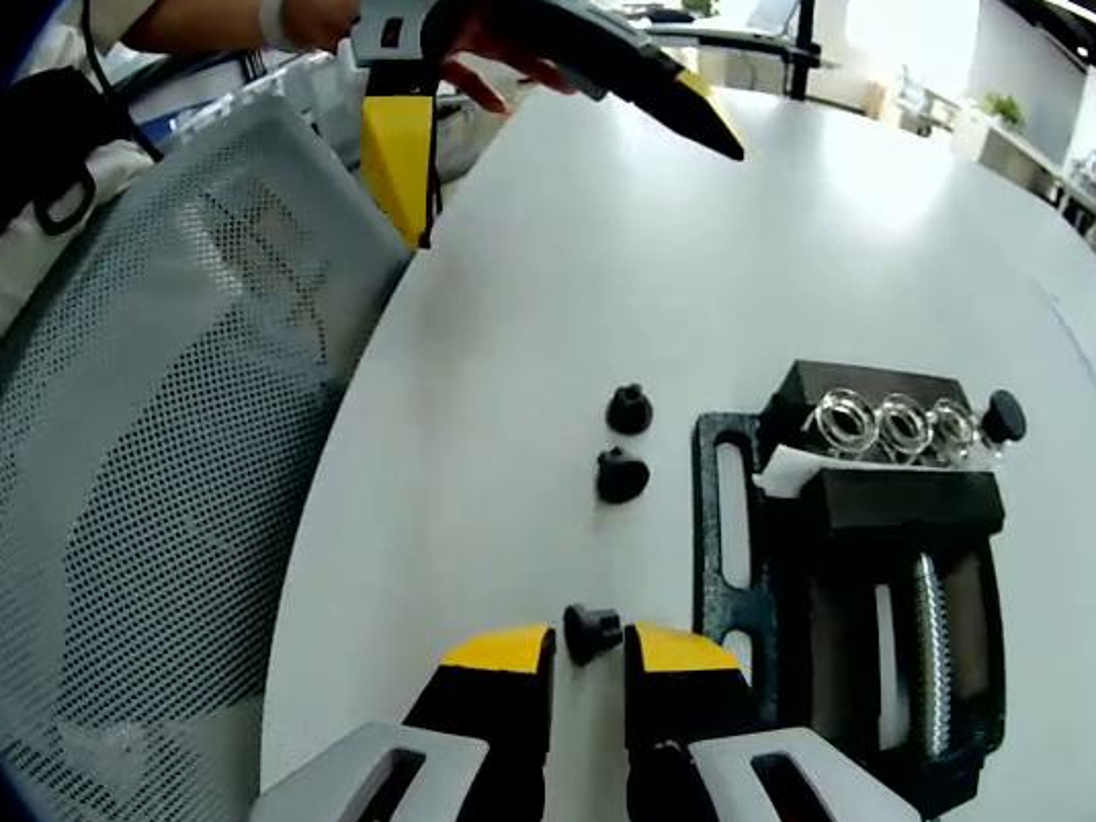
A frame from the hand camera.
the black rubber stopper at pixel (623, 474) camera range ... 5.8 inches
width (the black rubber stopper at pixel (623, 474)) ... 0.7 inches
